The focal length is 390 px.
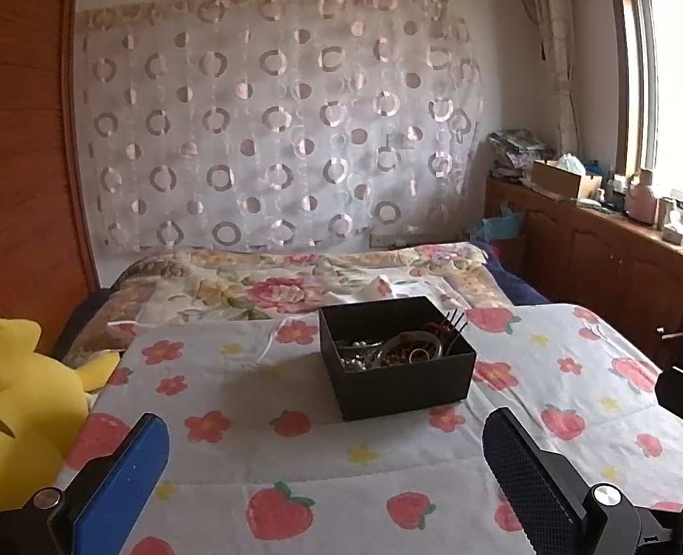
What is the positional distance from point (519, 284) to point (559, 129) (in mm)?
1257

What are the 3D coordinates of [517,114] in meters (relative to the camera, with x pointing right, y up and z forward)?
(1.116, 1.049, 2.168)

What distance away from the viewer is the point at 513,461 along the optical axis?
0.086 meters

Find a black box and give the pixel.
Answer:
[395, 359]

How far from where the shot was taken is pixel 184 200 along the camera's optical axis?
6.641 ft

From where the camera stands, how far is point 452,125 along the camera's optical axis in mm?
2114

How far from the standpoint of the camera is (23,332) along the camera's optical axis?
1.554 feet

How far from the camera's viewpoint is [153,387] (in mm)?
372

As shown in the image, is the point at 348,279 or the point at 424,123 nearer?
the point at 348,279

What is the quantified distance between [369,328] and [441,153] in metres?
1.973

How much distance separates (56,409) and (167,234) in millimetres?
1729

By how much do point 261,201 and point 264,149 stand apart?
292 mm

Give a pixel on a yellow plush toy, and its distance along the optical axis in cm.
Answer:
(9,419), 40.6 cm

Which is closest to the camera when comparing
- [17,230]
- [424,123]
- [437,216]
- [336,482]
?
[336,482]

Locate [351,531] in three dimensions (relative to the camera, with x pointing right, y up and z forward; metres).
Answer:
(0.008, -0.174, 0.230)

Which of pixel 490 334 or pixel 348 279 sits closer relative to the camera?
pixel 490 334

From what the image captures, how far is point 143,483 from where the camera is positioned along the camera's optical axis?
8.3 cm

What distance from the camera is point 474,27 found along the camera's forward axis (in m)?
1.926

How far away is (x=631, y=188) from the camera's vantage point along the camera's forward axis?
4.607 feet
